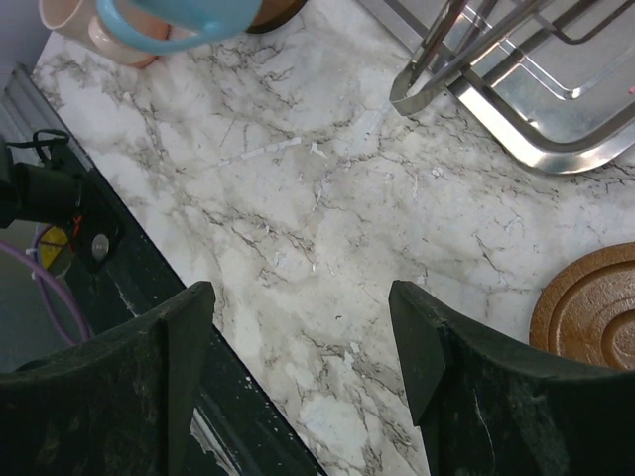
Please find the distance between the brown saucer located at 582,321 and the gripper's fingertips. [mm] 161 mm
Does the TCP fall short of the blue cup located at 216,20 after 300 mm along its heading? no
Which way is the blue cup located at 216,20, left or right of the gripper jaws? left
